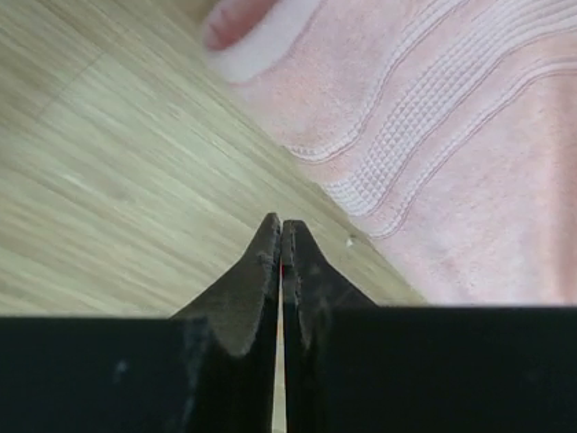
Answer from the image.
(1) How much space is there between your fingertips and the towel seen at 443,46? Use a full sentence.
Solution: The gap between the jaw tips and the towel seen at 443,46 is about 14.0 cm.
